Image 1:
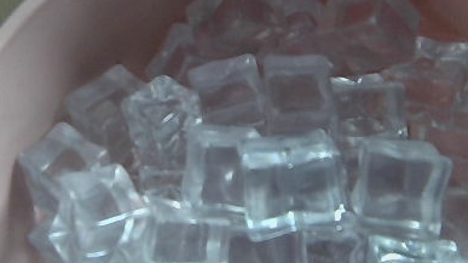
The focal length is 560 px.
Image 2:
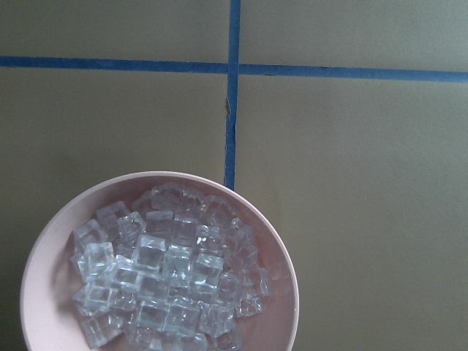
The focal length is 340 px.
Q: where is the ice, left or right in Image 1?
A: right
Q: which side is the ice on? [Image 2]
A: left
